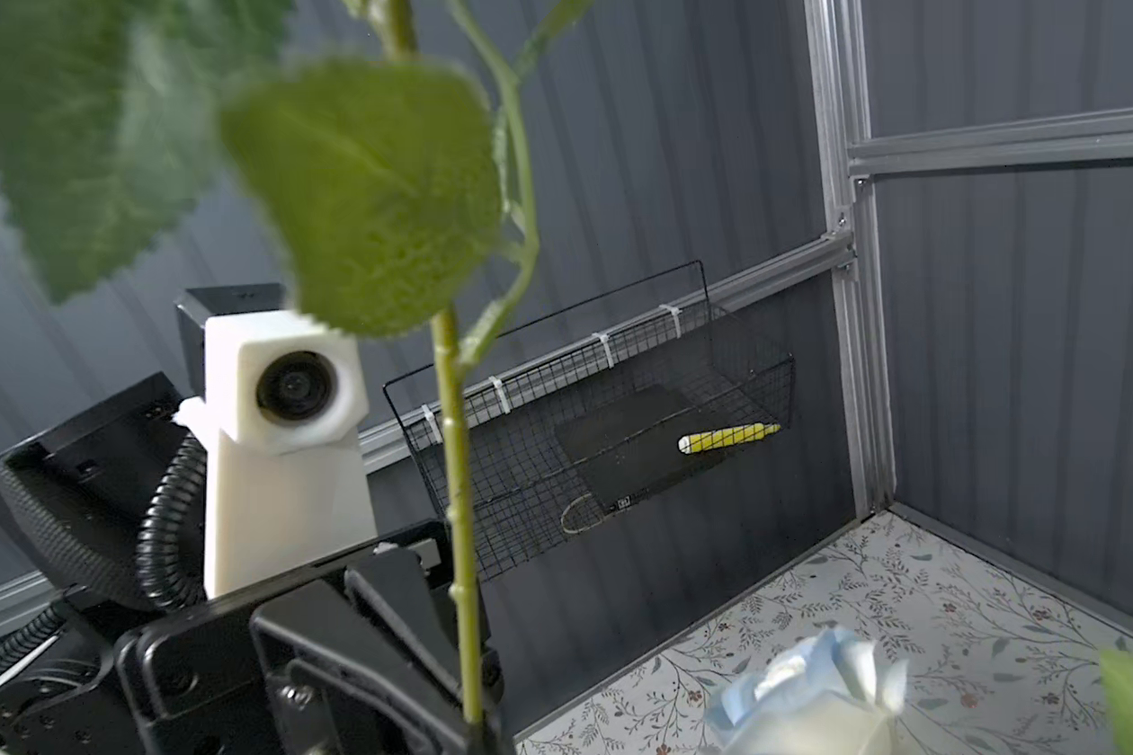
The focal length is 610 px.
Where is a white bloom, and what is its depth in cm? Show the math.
Position in the image: (804, 719)
Edge pixels: (716, 730), (897, 739)
Size in pixels = sqrt((897 - 716)**2 + (739 - 730)**2) = 181 px
Real size ~ 5.3 cm
Depth = focal length * real size / size in pixels = 610 * 5.3 / 181 = 17.9 cm
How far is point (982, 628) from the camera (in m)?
0.688
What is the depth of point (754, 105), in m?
0.685
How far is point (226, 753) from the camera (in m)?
0.173
